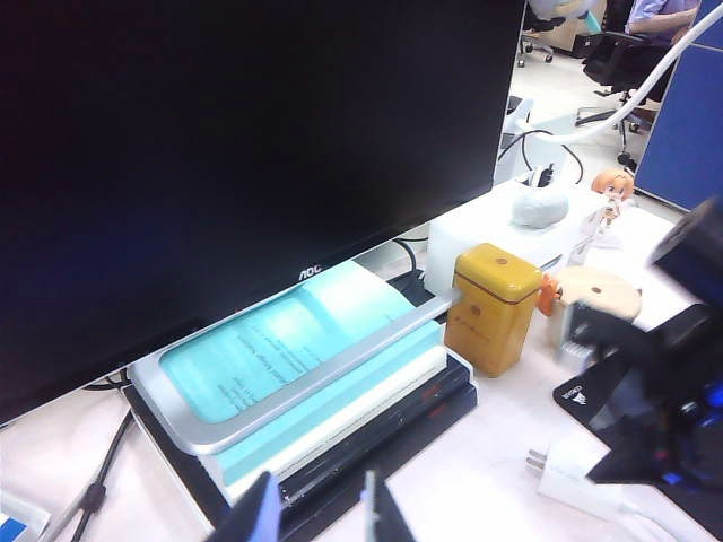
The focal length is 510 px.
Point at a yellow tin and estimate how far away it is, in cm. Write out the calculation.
Pixel: (493, 306)
Edge pixels: (456, 300), (528, 322)
Apparent size = sqrt((528 - 456)^2 + (322 - 300)^2) = 75 px
True size: about 8.2 cm
Distance = focal length * true size / apparent size = 510 * 8.2 / 75 = 55.8 cm
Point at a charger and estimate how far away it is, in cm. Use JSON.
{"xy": [577, 475], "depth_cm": 49.6}
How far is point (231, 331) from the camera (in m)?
0.502
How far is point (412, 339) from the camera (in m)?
0.506
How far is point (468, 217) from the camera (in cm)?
63.2
